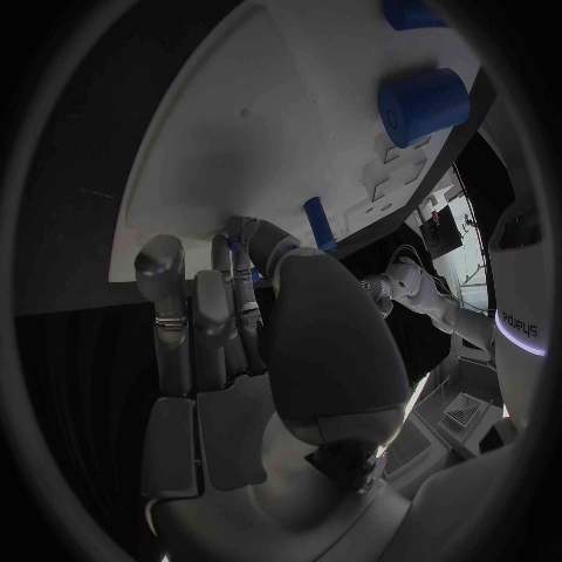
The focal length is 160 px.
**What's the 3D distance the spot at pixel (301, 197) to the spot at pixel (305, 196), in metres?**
0.003 m

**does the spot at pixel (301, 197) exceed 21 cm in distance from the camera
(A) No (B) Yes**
A

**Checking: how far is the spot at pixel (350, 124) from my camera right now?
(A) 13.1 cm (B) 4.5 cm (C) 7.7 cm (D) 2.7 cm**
C

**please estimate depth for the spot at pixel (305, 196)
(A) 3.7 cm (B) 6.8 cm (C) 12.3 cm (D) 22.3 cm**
C

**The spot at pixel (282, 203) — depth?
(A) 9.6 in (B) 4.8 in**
B

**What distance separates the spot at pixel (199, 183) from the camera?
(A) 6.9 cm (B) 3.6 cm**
A

